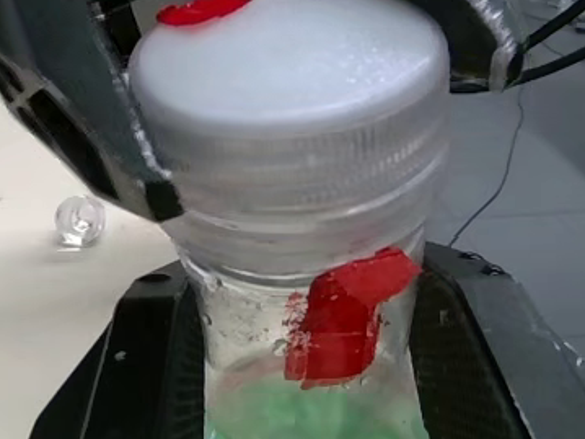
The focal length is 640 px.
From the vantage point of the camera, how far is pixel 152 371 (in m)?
0.066

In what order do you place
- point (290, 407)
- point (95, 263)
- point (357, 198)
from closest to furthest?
point (357, 198) → point (290, 407) → point (95, 263)

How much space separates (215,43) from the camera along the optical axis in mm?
74

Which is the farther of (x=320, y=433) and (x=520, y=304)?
(x=320, y=433)

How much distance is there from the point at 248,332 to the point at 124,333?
19mm

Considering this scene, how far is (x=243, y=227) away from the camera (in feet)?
0.229

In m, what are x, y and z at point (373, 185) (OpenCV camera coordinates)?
(0.008, -0.004, 0.069)

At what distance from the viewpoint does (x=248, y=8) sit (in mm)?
78

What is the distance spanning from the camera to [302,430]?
0.301 ft

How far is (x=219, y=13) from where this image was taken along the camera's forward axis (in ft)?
0.257

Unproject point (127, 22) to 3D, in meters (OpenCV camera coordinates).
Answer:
(-0.033, -0.040, 0.126)

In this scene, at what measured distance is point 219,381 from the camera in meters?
0.086

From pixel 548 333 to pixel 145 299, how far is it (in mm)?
44

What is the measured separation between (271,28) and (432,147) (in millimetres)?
23

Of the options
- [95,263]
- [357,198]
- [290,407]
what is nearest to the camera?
[357,198]

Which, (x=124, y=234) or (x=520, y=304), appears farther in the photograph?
(x=124, y=234)

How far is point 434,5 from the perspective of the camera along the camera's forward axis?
0.079m

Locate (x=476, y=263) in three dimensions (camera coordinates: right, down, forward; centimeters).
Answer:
(2.2, 0.5, 8.0)

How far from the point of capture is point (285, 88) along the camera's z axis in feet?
0.216

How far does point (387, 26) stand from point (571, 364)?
1.59 inches
